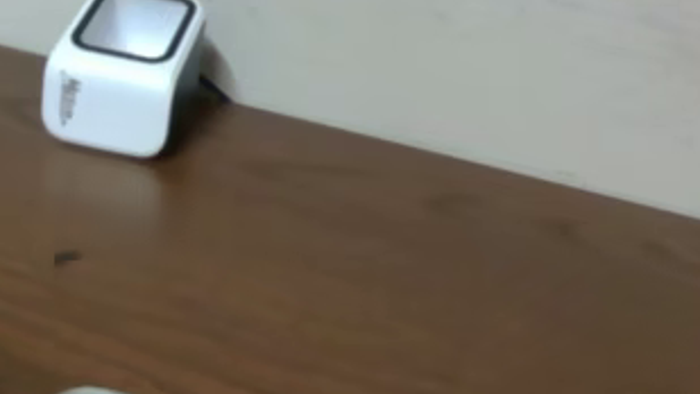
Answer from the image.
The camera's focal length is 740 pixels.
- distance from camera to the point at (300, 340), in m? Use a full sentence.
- The z-distance from the camera to the point at (300, 340) is 0.378 m.
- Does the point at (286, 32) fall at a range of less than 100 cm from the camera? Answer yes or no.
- Yes
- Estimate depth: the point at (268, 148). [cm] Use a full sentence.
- The distance between the lens and the point at (268, 148) is 56.9 cm.
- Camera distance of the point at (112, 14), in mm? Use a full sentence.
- The camera sees the point at (112, 14) at a depth of 533 mm.
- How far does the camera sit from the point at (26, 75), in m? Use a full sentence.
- The camera is separated from the point at (26, 75) by 0.599 m.
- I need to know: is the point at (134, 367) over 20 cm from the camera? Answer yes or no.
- Yes
